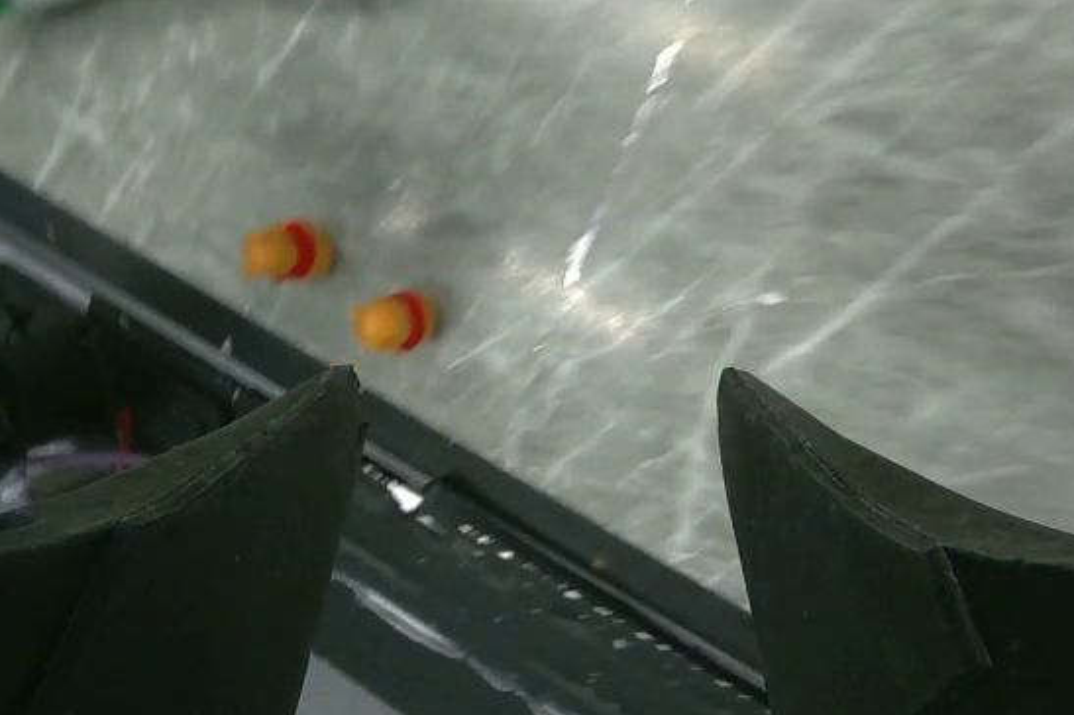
Q1. The small orange toy at (395, 325) — how wide is it in reality?
A1. 2.6 centimeters.

